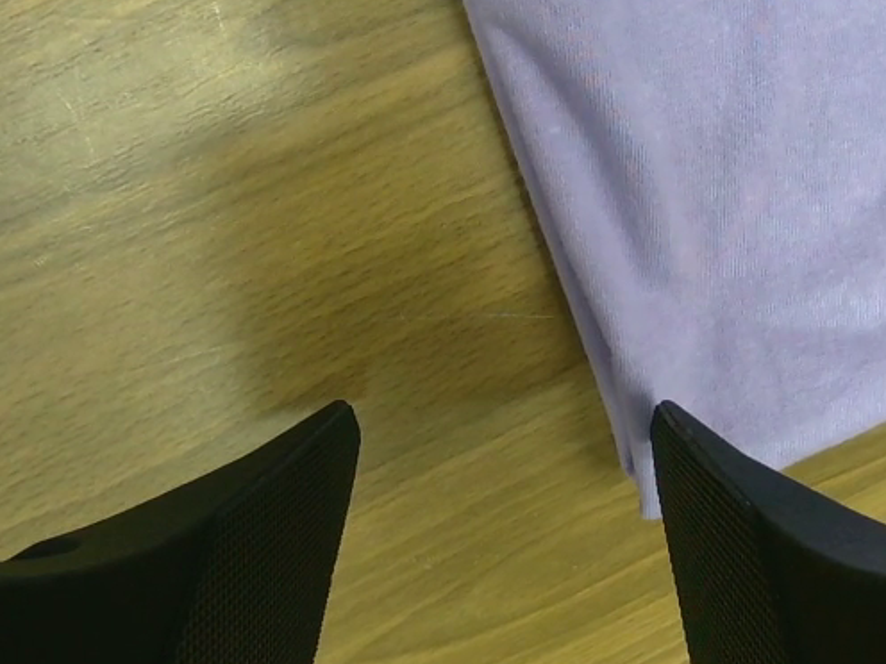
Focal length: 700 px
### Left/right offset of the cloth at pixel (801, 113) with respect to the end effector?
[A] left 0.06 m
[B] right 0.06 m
B

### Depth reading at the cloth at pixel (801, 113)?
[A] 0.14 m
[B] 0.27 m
A

